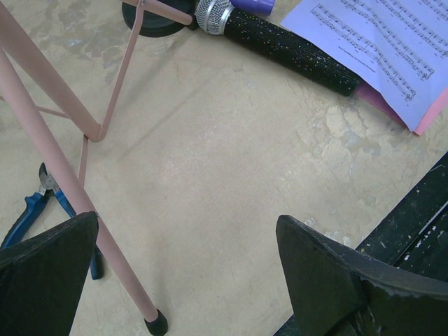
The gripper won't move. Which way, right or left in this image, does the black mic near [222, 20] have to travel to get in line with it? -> Left
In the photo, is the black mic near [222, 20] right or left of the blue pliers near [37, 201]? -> Right
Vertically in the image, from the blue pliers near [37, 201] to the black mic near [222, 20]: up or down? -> Up
